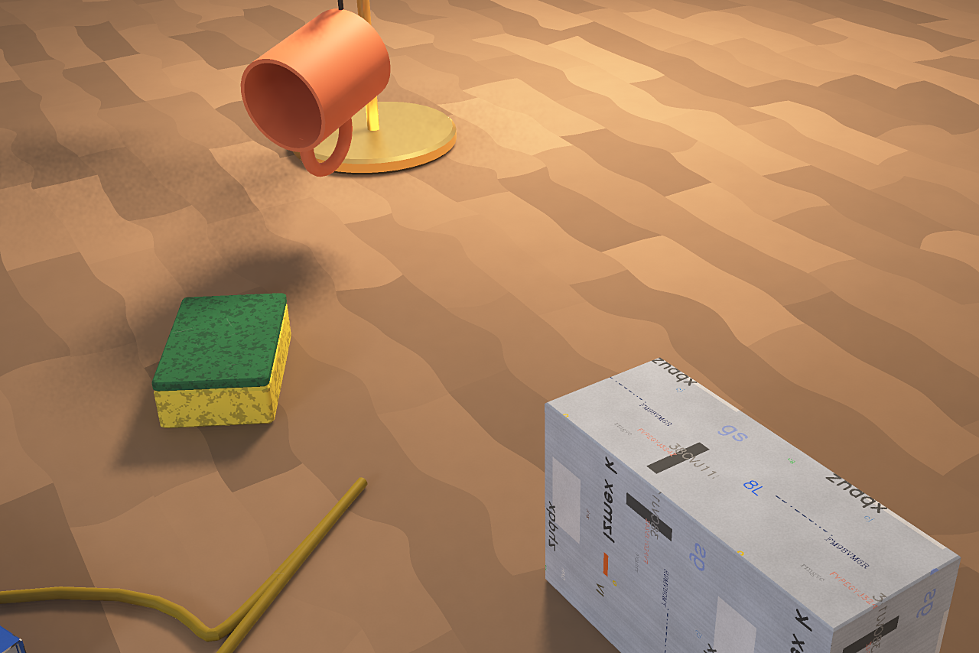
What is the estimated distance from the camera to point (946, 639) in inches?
20.59

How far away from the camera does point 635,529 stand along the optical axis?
0.48 metres

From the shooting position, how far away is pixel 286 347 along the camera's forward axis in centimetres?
73.9

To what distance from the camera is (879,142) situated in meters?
1.02

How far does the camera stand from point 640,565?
484 mm

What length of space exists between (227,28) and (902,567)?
1141 millimetres

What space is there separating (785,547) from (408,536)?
0.733 feet

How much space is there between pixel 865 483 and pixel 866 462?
0.02 metres

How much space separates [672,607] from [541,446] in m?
0.19

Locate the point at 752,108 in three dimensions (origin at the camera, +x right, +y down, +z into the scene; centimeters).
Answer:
(24.5, -20.3, 110.2)

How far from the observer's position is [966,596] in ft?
1.79

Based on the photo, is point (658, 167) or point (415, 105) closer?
point (658, 167)

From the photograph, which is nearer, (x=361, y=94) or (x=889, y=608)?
(x=889, y=608)

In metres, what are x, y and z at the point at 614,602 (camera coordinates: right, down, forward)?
(0.054, 0.120, 0.512)

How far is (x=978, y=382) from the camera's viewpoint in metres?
0.70

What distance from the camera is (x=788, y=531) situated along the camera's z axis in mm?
434

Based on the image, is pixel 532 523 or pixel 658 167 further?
pixel 658 167

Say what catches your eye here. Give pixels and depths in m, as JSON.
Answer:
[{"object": "box", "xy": [724, 531], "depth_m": 0.435}, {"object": "sponge", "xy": [223, 361], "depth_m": 0.680}]
